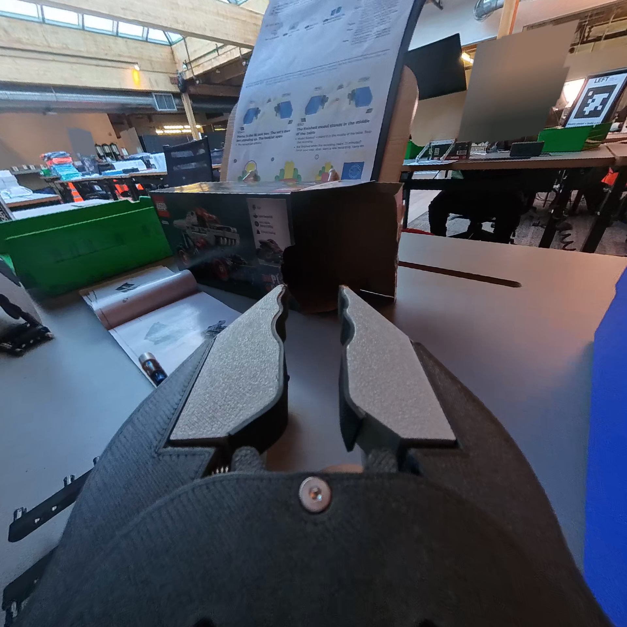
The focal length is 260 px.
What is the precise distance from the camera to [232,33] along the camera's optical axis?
16.393 feet

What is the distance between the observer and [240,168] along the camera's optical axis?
0.47 m

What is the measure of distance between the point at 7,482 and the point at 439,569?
0.933 ft

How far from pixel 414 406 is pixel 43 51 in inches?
329.62

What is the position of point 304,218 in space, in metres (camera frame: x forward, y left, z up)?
(0.276, 0.010, 0.099)

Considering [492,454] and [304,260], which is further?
[304,260]

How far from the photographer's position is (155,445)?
6.1 cm

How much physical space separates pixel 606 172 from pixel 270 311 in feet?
13.51

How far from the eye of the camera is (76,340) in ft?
1.07

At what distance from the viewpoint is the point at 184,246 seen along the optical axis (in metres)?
0.40

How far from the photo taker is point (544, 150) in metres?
1.35

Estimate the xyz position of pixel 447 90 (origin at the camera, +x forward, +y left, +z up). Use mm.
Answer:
(1216, -620, 1030)

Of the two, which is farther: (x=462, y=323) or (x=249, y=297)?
(x=249, y=297)

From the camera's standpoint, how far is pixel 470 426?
0.07 meters

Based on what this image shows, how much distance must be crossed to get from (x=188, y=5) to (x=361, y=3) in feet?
21.69

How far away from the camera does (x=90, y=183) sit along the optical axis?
468.6 centimetres

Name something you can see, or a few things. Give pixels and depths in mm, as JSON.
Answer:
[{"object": "table", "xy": [474, 322], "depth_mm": 291}, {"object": "open booklet", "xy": [162, 315], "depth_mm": 353}]

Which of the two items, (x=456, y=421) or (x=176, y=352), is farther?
(x=176, y=352)
